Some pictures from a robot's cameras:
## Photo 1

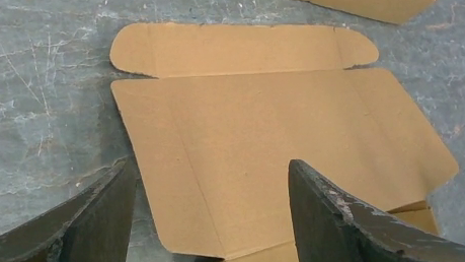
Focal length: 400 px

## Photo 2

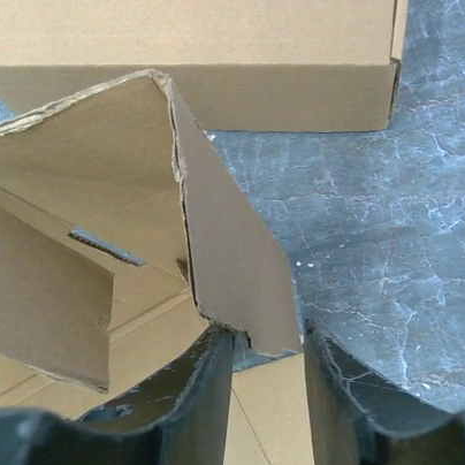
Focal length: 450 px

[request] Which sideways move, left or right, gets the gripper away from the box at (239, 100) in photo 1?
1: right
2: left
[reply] 2
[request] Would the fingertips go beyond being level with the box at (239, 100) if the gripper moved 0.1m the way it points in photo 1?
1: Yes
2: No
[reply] 2
